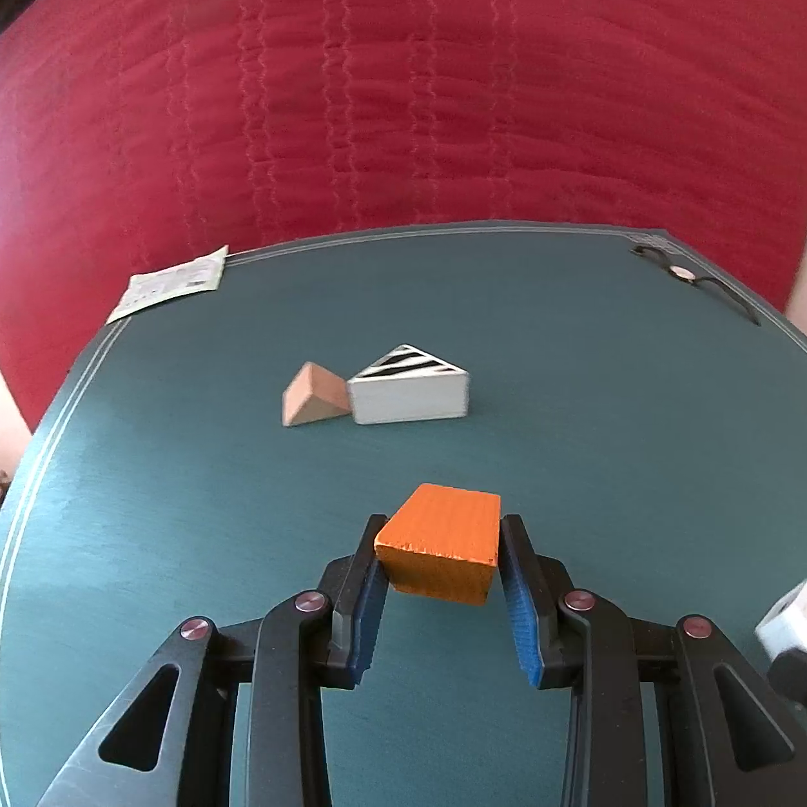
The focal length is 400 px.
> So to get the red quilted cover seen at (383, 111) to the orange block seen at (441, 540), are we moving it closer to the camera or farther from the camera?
Closer.
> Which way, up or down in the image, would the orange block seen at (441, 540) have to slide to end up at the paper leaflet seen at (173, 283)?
Up.
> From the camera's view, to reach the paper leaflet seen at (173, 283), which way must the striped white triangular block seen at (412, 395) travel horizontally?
Left.
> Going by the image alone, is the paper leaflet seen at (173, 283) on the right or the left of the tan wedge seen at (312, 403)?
Left.
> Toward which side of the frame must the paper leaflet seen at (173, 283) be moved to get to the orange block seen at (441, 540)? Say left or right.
Right.
